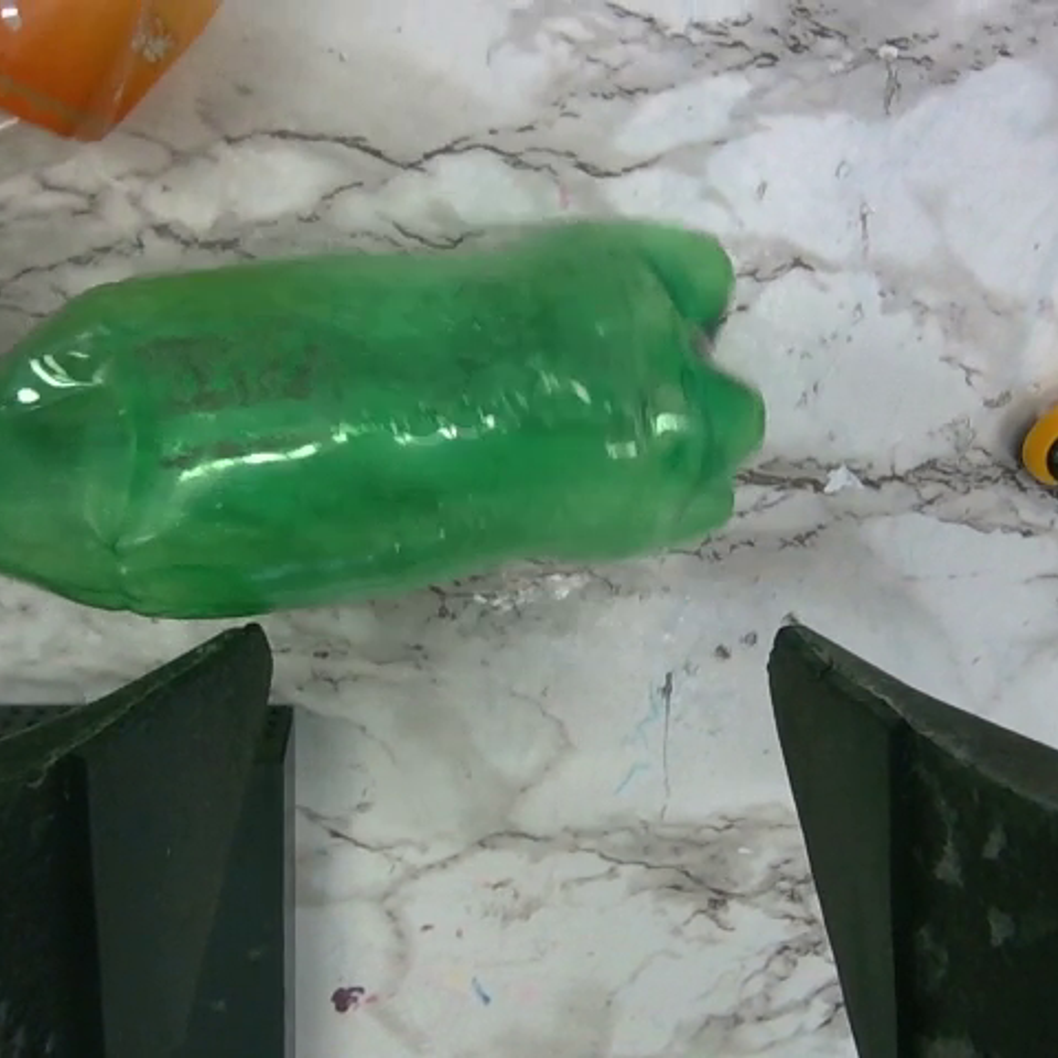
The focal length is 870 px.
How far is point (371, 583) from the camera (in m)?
0.142
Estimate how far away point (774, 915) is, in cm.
24.7
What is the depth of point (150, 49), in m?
0.128
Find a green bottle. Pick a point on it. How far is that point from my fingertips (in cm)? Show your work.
Where the fingertips would meet: pixel (515, 649), depth ≈ 14.9 cm
Green bottle: pixel (270, 435), depth ≈ 12.6 cm
Forward = object depth − fingertip depth = 12.6 − 14.9 = -2.3 cm
Right of the fingertips ≈ -3.5 cm
Down from the fingertips ≈ -3.4 cm
Straight-line distance = √(forward² + right² + down²) = √((-2.3)² + (-3.5)² + (-3.4)²) = 5.4 cm
